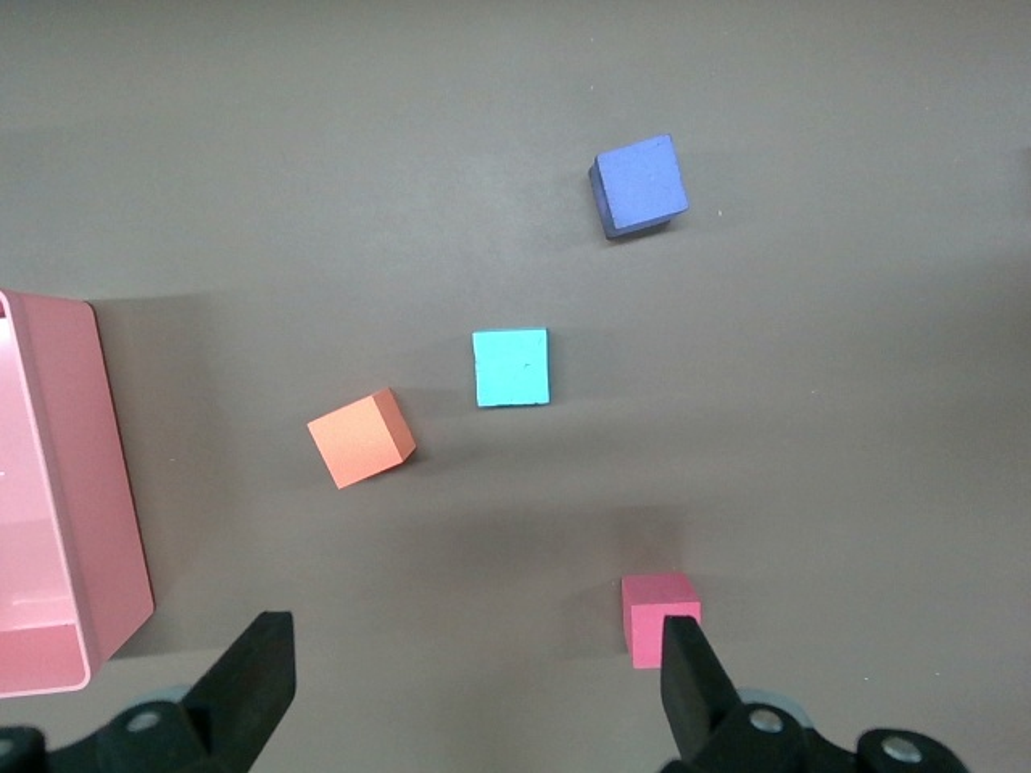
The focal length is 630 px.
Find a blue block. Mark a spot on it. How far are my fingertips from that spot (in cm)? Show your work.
Where the fingertips would meet: pixel (481, 629), depth ≈ 16.4 cm
Blue block: pixel (635, 177), depth ≈ 47.5 cm
Ahead = object depth − fingertip depth = 47.5 − 16.4 = 31.1 cm
Right of the fingertips ≈ 9.8 cm
Down from the fingertips ≈ -22.7 cm
Distance = √(ahead² + right² + down²) = √(31.1² + 9.8² + (-22.7)²) = 39.7 cm
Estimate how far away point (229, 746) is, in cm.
11.7
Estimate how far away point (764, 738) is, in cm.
10.0
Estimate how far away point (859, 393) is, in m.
0.556
